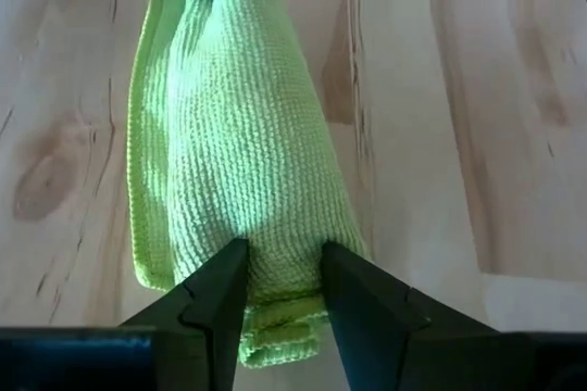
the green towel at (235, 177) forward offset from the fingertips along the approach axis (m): 0.006
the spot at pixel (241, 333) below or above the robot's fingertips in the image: below
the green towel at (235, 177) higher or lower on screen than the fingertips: higher
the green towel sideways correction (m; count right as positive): -0.017
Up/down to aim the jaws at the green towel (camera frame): up
